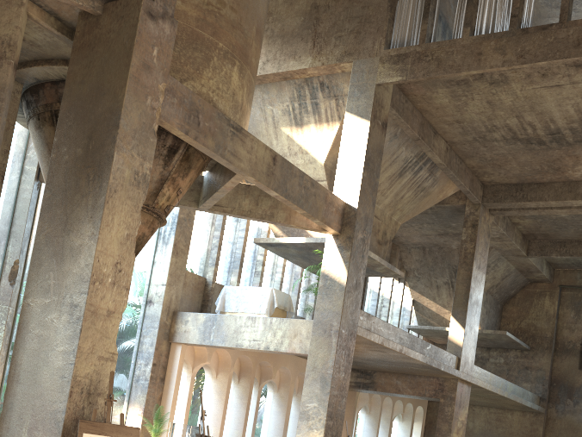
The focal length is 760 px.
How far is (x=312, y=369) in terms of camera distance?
1439 cm

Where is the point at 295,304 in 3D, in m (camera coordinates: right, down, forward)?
(0.14, 2.44, 21.42)

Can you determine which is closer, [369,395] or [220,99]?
[220,99]

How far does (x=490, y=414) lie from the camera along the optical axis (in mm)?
28514

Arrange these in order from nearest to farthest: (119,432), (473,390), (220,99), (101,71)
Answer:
1. (119,432)
2. (101,71)
3. (220,99)
4. (473,390)

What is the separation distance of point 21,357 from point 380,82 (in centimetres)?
959

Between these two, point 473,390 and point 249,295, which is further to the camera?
point 473,390

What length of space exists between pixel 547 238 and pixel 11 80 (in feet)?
66.1

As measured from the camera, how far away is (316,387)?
14219mm

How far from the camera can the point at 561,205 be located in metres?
20.8

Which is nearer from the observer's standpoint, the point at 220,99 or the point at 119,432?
the point at 119,432

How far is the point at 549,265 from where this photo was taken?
28574 mm

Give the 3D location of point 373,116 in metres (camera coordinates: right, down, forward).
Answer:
(1.63, -1.97, 15.59)

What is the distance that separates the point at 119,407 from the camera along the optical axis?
54610mm

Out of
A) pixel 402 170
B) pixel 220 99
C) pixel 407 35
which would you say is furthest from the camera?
pixel 402 170

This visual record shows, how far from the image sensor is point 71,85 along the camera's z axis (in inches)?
376

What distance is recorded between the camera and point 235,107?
12.4 metres

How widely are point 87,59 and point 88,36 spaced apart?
12.4 inches

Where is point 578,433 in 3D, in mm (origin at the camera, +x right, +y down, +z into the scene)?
(10537, 7805, 26948)

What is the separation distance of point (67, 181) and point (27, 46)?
9.62ft

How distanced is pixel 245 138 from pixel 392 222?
9.11 meters

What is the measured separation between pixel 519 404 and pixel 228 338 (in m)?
13.5

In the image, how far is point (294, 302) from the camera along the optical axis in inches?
845
